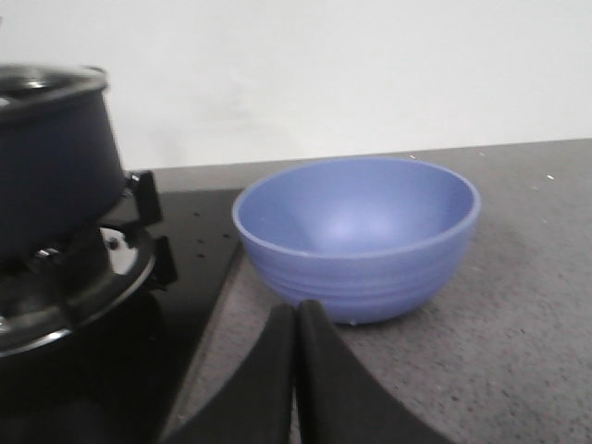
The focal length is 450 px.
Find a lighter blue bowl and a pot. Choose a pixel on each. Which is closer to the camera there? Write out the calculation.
Lighter blue bowl: at (356, 237), depth ~ 34.6 cm
Pot: at (52, 162), depth ~ 26.8 cm
Comparison: 26.8 < 34.6
Closer: pot
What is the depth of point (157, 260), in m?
0.367
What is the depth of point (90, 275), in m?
0.333
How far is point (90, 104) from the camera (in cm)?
29.0
